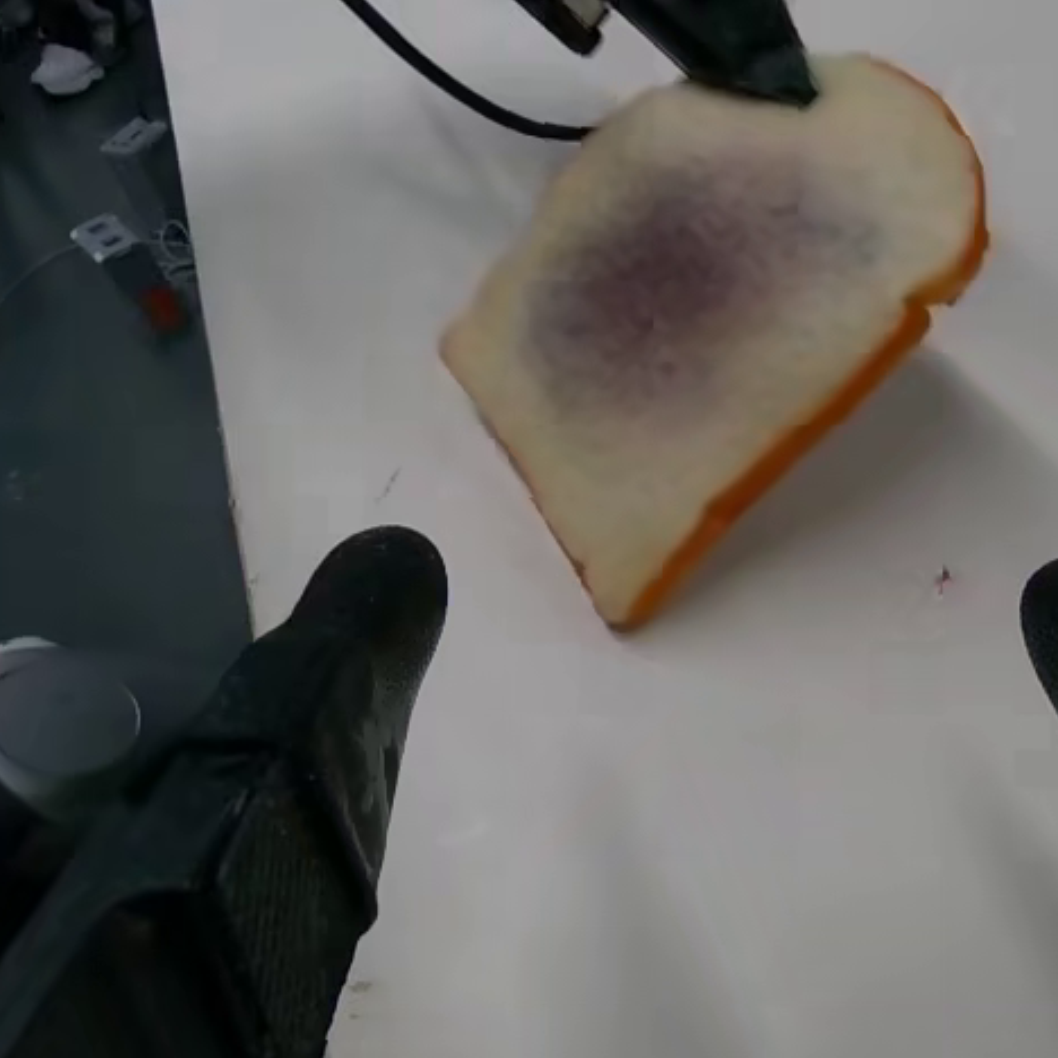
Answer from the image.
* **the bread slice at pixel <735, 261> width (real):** 13.3 centimetres
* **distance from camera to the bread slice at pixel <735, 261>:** 21.3 centimetres
